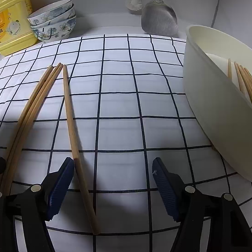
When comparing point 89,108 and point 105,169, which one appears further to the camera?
point 89,108

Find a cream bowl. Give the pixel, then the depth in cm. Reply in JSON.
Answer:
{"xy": [227, 118], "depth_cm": 9.8}

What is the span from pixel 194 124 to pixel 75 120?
13.9cm

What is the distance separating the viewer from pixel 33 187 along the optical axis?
0.065 m

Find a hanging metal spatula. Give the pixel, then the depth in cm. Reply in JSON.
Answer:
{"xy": [158, 19], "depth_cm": 25.8}

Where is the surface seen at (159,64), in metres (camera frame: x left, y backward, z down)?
(-0.058, -0.218, -0.102)

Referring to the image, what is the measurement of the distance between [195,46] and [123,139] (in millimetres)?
120

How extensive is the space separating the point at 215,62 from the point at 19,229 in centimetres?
37.5

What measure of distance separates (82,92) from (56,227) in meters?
0.158

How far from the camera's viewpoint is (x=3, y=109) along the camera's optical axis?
0.503 ft

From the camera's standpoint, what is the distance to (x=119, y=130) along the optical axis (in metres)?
0.146

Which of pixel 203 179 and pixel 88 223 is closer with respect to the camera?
pixel 88 223

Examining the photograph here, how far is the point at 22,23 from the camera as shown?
20.9cm

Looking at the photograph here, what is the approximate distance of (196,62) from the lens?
0.394ft

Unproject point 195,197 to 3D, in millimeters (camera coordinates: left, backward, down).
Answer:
(-41, -67, 41)

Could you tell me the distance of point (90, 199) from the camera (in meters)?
0.107

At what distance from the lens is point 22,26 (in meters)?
0.215

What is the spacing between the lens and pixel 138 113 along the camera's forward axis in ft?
0.525

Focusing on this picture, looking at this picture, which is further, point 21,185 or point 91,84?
point 91,84
